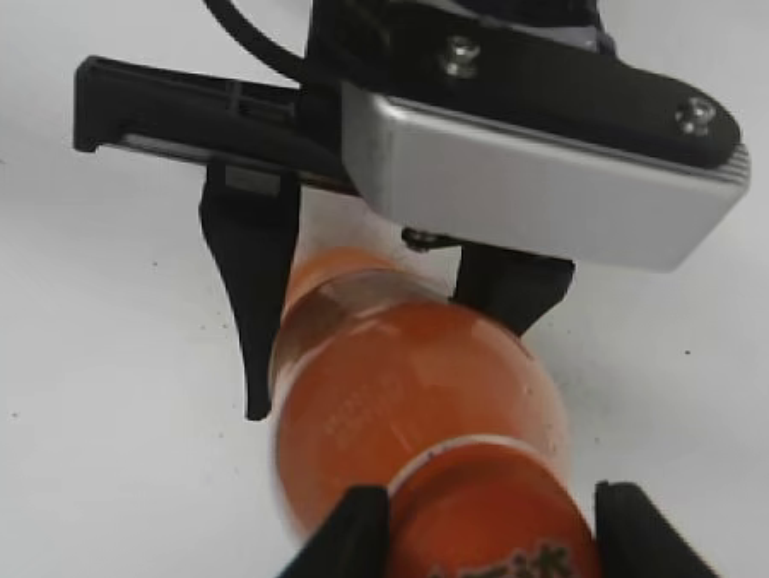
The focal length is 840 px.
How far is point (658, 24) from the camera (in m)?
0.345
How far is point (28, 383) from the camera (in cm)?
30.6
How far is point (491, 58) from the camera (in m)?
0.137
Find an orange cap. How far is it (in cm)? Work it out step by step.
Position in the image: (493, 573)
Opposite edges: (387, 572), (598, 572)
Apparent span = 598 - 387 = 211 px
Physical span ≈ 2.6 cm
Distance from the camera = focal length · physical span / apparent span = 840 · 2.6 / 211 = 10.4 cm
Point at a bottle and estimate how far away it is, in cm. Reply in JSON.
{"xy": [409, 394], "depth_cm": 13.5}
